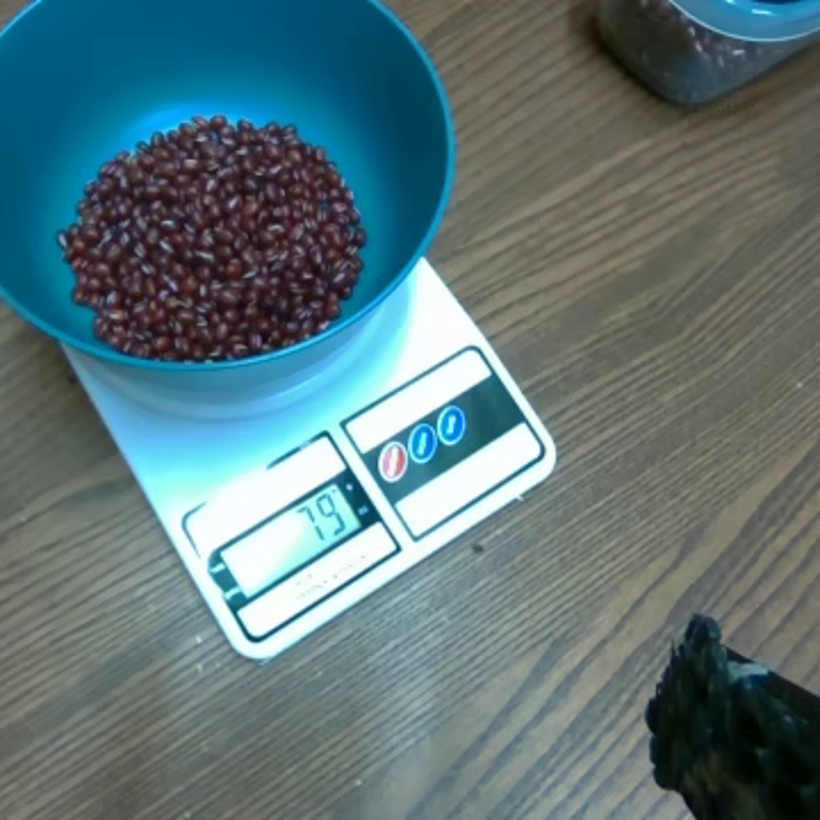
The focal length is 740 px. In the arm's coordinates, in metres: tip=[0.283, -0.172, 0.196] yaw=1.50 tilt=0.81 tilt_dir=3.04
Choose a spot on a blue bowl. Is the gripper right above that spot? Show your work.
Blue bowl: pixel (51, 137)
Spot straight below the gripper: (303, 683)
Gap right in the image ≈ -0.103 m
Gap up in the image ≈ 0.198 m
Image right, in the arm's axes = (cos(yaw), sin(yaw)) = (cos(1.50), sin(1.50)) = (0.071, 0.997)
Image up, in the arm's axes = (-sin(yaw), cos(yaw)) = (-0.997, 0.071)
Move = gap right × image right + gap up × image up = -0.103 × (0.071, 0.997) + 0.198 × (-0.997, 0.071) = (-0.205, -0.089) m
Goal = tip + move = (0.283, -0.172) + (-0.205, -0.089) = (0.078, -0.261) m
Length of the move = √((-0.205)² + (-0.089)²) = 0.223 m
Lined up (within 0.02 m)? 0.223 ≥ 0.02, so no
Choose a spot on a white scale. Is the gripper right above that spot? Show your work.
White scale: pixel (367, 488)
Spot straight below the gripper: (303, 683)
Gap right in the image ≈ 0.024 m
Gap up in the image ≈ 0.074 m
Image right, in the arm's axes = (cos(yaw), sin(yaw)) = (cos(1.50), sin(1.50)) = (0.071, 0.997)
Image up, in the arm's axes = (-sin(yaw), cos(yaw)) = (-0.997, 0.071)
Move = gap right × image right + gap up × image up = 0.024 × (0.071, 0.997) + 0.074 × (-0.997, 0.071) = (-0.072, 0.029) m
Goal = tip + move = (0.283, -0.172) + (-0.072, 0.029) = (0.211, -0.143) m
Length of the move = √((-0.072)² + 0.029²) = 0.078 m
Lined up (within 0.02 m)? 0.078 ≥ 0.02, so no
